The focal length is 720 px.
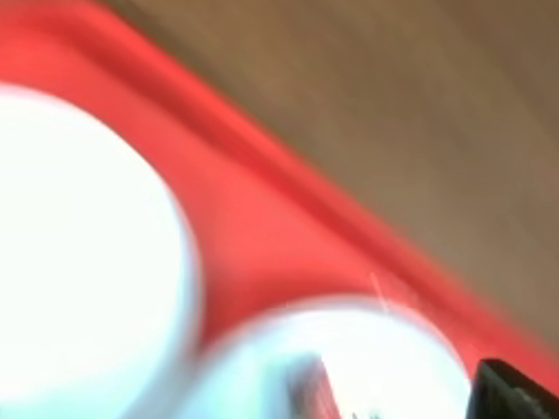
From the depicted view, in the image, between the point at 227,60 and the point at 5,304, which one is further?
the point at 227,60

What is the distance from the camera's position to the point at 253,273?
0.961ft

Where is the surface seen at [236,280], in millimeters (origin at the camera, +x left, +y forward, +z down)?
(18, 290, 28)

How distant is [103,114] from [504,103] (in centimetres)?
19.6

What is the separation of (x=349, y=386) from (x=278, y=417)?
3.6 cm

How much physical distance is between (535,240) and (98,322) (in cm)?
22.9

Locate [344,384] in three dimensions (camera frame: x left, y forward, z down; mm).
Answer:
(-27, 325, 75)

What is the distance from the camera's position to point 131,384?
0.756 feet

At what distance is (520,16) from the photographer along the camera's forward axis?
1.118 ft

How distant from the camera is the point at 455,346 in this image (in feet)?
1.173

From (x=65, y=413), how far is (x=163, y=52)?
129 mm

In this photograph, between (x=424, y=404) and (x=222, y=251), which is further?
(x=424, y=404)

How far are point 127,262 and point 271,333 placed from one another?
0.074m

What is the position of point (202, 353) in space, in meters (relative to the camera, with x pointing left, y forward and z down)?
(0.031, 0.289, 0.056)

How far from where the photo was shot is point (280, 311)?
30.3 centimetres

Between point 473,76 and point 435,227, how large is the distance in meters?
0.071

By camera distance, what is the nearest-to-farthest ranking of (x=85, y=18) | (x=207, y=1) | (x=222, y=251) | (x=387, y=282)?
(x=85, y=18) → (x=207, y=1) → (x=222, y=251) → (x=387, y=282)

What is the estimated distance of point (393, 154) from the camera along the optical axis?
0.320m

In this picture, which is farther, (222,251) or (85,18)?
(222,251)

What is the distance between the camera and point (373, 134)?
0.313 m

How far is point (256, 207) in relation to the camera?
0.287 meters

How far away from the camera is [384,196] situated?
0.322 meters

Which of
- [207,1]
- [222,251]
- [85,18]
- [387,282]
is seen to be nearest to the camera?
[85,18]
